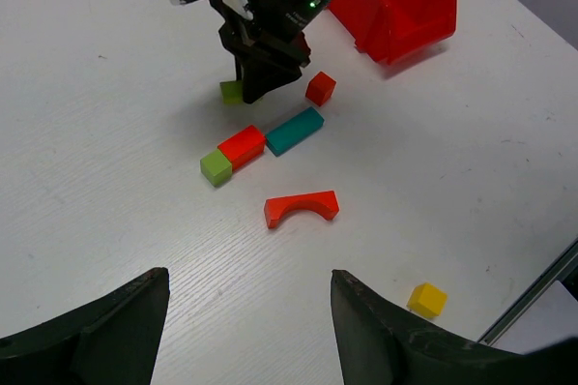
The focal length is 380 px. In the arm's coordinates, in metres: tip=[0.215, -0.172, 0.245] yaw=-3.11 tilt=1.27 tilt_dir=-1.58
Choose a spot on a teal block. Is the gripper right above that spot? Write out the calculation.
Teal block: pixel (308, 122)
Going straight down, the gripper lands at: (222, 343)
Gap right in the picture ≈ 0.090 m
Gap up in the picture ≈ 0.254 m
Picture right, in the arm's axes = (cos(yaw), sin(yaw)) = (cos(-3.11), sin(-3.11)) = (-1.000, -0.032)
Picture up, in the arm's axes = (-sin(yaw), cos(yaw)) = (0.032, -1.000)
Move = gap right × picture right + gap up × picture up = 0.090 × (-1.000, -0.032) + 0.254 × (0.032, -1.000) = (-0.082, -0.257) m
Goal = tip + move = (0.215, -0.172) + (-0.082, -0.257) = (0.133, -0.429) m
Length of the move = √((-0.082)² + (-0.257)²) = 0.270 m
Lined up (within 0.02 m)? 0.270 ≥ 0.02, so no
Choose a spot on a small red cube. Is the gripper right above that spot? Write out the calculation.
Small red cube: pixel (321, 86)
Going straight down, the gripper lands at: (222, 343)
Gap right in the picture ≈ 0.103 m
Gap up in the picture ≈ 0.297 m
Picture right, in the arm's axes = (cos(yaw), sin(yaw)) = (cos(-3.11), sin(-3.11)) = (-1.000, -0.032)
Picture up, in the arm's axes = (-sin(yaw), cos(yaw)) = (0.032, -1.000)
Move = gap right × picture right + gap up × picture up = 0.103 × (-1.000, -0.032) + 0.297 × (0.032, -1.000) = (-0.093, -0.300) m
Goal = tip + move = (0.215, -0.172) + (-0.093, -0.300) = (0.122, -0.472) m
Length of the move = √((-0.093)² + (-0.300)²) = 0.314 m
Lined up (within 0.02 m)? 0.314 ≥ 0.02, so no
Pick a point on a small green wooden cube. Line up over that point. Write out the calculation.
Small green wooden cube: pixel (216, 167)
Going straight down, the gripper lands at: (222, 343)
Gap right in the picture ≈ -0.016 m
Gap up in the picture ≈ 0.177 m
Picture right, in the arm's axes = (cos(yaw), sin(yaw)) = (cos(-3.11), sin(-3.11)) = (-1.000, -0.032)
Picture up, in the arm's axes = (-sin(yaw), cos(yaw)) = (0.032, -1.000)
Move = gap right × picture right + gap up × picture up = -0.016 × (-1.000, -0.032) + 0.177 × (0.032, -1.000) = (0.022, -0.176) m
Goal = tip + move = (0.215, -0.172) + (0.022, -0.176) = (0.237, -0.348) m
Length of the move = √(0.022² + (-0.176)²) = 0.177 m
Already lined up (within 0.02 m)? 0.177 ≥ 0.02, so no
